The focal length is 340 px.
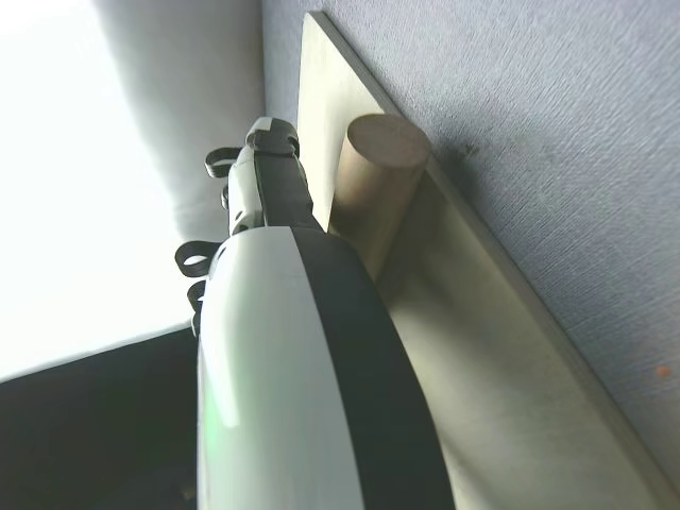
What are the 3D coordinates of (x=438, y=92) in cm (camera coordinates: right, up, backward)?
(2.7, 6.0, -10.4)

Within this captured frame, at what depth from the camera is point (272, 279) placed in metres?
0.07

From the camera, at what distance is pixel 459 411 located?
5.44 inches

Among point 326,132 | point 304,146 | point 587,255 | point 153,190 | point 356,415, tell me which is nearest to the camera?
point 356,415

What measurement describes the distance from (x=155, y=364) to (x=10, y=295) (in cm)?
23.6

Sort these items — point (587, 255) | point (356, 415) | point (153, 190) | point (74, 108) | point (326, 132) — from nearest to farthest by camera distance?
point (356, 415) < point (587, 255) < point (326, 132) < point (74, 108) < point (153, 190)

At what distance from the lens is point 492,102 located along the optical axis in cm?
8.8

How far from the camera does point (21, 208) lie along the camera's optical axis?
27.5 centimetres

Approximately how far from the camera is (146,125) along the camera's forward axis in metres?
0.26

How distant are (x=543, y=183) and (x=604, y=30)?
1.26 inches

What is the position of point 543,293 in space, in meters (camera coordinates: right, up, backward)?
(0.053, -0.003, -0.092)

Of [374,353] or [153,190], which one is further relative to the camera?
[153,190]

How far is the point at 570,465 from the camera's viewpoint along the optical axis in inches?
3.68

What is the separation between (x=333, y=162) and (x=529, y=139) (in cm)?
11.0

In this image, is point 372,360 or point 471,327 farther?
point 471,327

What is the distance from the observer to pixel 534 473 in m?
0.11

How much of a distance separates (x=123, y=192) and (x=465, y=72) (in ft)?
1.05

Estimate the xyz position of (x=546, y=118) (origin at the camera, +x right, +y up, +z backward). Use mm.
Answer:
(45, 38, -76)

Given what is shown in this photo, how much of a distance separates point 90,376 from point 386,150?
0.59 metres

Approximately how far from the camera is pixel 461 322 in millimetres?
120

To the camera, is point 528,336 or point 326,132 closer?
point 528,336

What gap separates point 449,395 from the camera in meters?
0.14

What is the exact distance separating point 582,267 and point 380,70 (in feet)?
0.33
